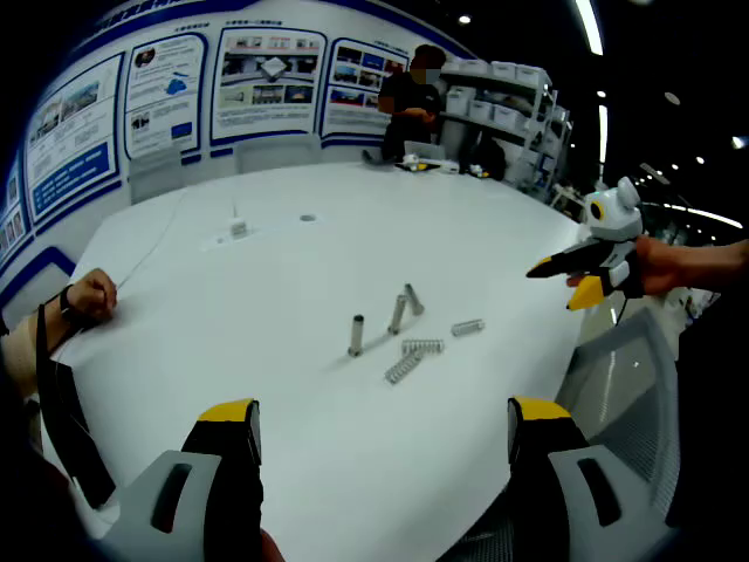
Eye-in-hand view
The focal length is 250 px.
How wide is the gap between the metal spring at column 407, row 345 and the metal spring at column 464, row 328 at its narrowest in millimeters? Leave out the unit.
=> 28
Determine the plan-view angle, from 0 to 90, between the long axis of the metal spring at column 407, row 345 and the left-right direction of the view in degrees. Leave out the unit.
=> 4
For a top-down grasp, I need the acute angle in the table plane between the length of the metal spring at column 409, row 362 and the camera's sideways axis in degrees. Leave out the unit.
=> 45
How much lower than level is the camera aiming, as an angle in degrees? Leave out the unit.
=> 37
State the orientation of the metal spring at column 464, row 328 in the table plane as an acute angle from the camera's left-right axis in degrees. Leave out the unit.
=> 20
